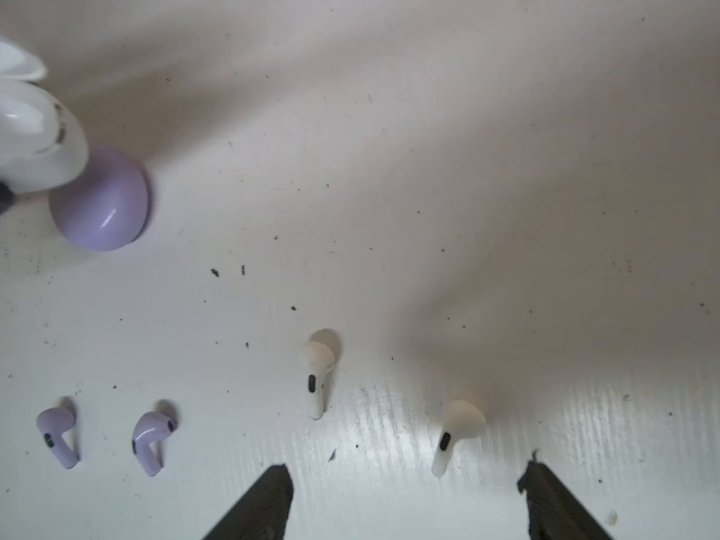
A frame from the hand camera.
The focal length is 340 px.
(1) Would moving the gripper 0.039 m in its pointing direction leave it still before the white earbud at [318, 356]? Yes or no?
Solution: Yes
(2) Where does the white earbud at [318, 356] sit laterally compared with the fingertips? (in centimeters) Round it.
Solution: Left 4 cm
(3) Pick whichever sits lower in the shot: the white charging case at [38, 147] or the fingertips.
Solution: The fingertips
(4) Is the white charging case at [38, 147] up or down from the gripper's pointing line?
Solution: Up
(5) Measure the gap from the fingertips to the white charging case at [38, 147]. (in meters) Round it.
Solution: Around 0.13 m
